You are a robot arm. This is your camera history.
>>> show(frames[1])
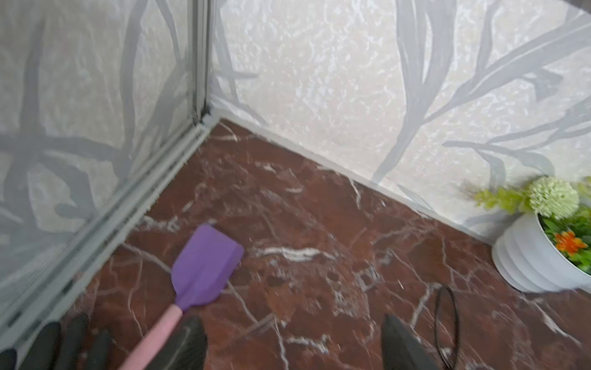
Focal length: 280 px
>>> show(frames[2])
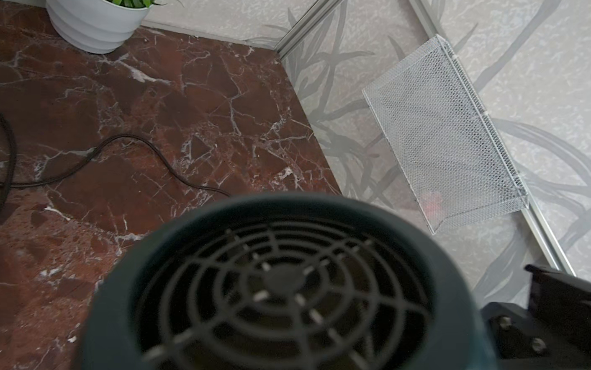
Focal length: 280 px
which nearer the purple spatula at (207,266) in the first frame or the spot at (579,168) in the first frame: the purple spatula at (207,266) in the first frame
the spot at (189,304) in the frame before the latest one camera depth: 342 millimetres
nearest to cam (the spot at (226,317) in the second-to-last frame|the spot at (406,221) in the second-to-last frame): the spot at (226,317) in the second-to-last frame
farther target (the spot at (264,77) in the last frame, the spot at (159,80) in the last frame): the spot at (264,77) in the last frame
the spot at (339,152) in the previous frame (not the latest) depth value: 565 millimetres
